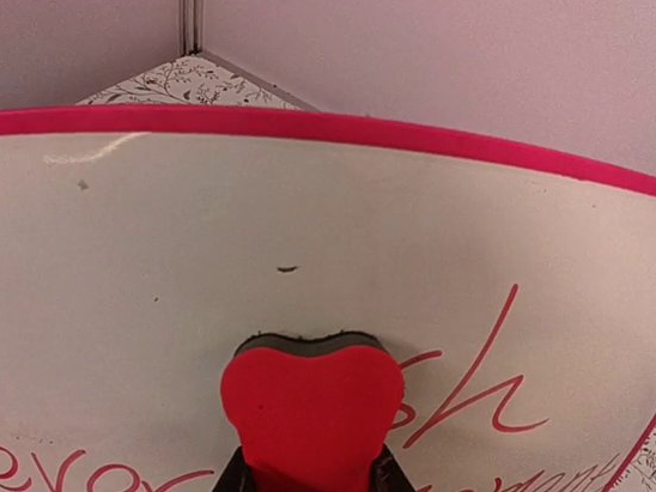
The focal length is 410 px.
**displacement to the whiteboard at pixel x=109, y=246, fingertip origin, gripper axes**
1.8 inches left, 2.1 inches up, 0.6 inches forward

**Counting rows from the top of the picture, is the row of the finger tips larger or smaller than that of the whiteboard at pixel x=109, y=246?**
larger

